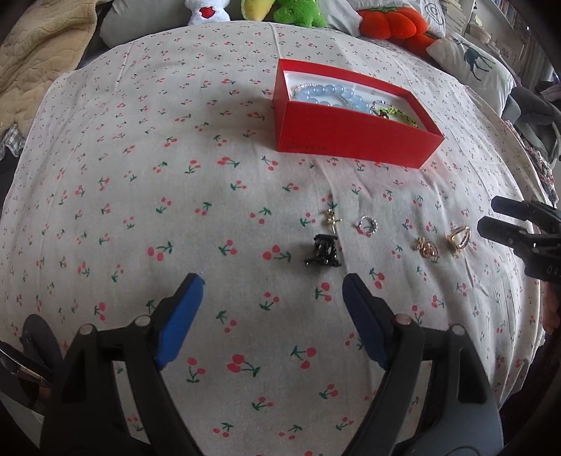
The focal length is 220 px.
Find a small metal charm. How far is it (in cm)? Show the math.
Position in the image: (324, 242)
Endpoints: (322, 265), (325, 234)
Size in pixels = sqrt((325 - 322)^2 + (265 - 234)^2) = 31 px
True size: about 2.1 cm
Distance from the camera = focal length * true size / size in pixels = 220 * 2.1 / 31 = 14.9 cm
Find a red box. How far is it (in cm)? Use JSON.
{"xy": [306, 127], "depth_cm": 16.7}
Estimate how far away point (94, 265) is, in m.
0.122
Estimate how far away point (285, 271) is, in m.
0.138
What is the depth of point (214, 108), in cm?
21.1
